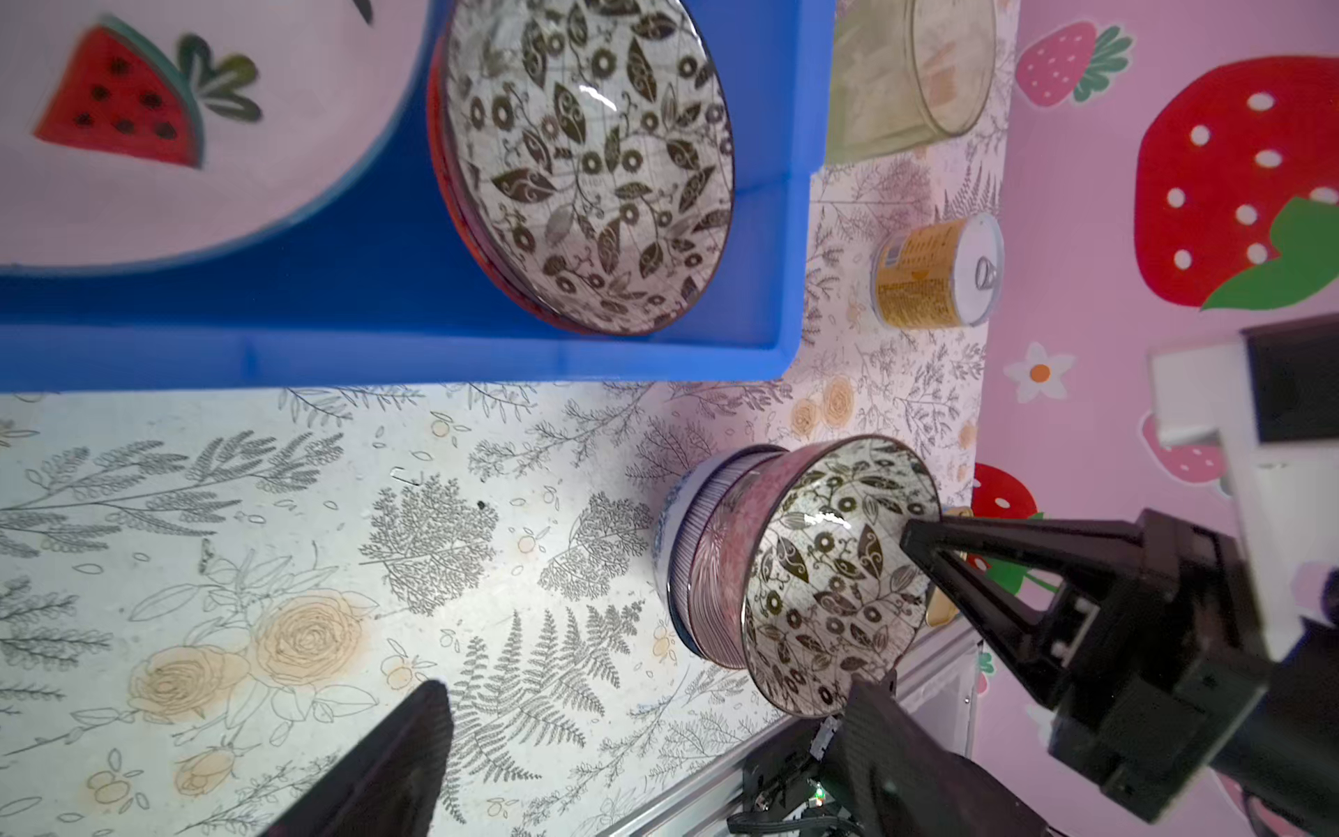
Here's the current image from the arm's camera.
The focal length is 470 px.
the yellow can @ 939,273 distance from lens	33.4 centimetres
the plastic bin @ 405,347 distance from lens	12.0 centimetres
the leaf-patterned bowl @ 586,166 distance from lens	20.5 centimetres
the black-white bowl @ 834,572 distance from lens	25.3 centimetres
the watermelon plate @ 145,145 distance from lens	13.2 centimetres
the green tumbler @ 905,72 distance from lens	22.8 centimetres
